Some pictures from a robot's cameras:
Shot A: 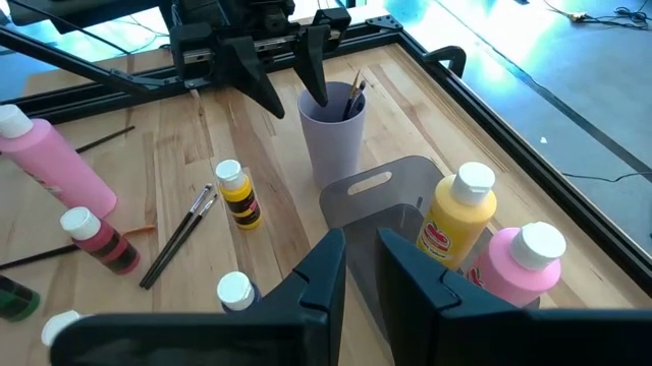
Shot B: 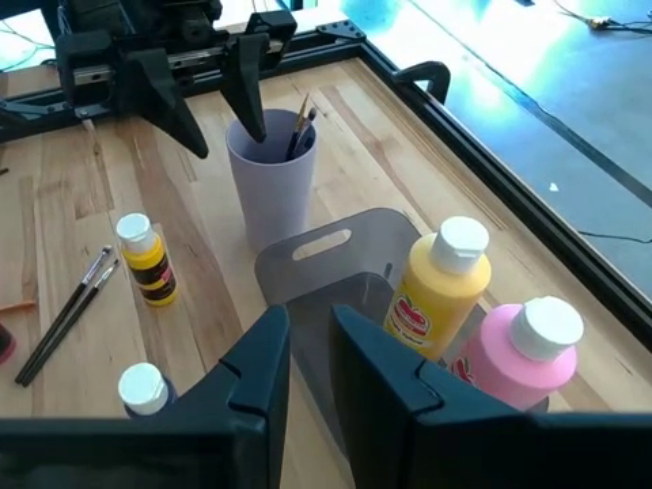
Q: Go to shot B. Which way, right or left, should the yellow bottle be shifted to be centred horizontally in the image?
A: left
